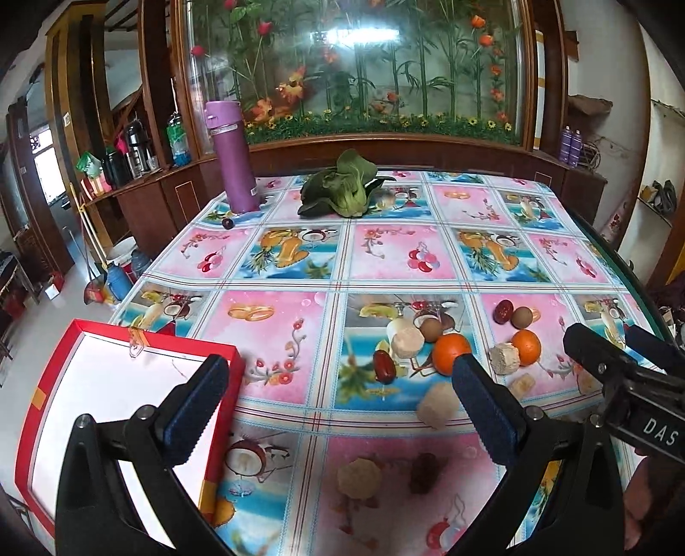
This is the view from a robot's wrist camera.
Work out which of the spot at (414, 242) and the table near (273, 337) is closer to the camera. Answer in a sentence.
The closer one is the table near (273, 337).

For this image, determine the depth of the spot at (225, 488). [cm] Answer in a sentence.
The spot at (225, 488) sits about 13.0 cm away.

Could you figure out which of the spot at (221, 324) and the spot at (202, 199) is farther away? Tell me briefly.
Looks like the spot at (202, 199).

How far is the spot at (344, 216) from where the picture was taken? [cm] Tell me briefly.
Estimated at 41.0 cm.

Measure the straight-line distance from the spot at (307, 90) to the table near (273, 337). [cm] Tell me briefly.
Just about 122.4 cm.

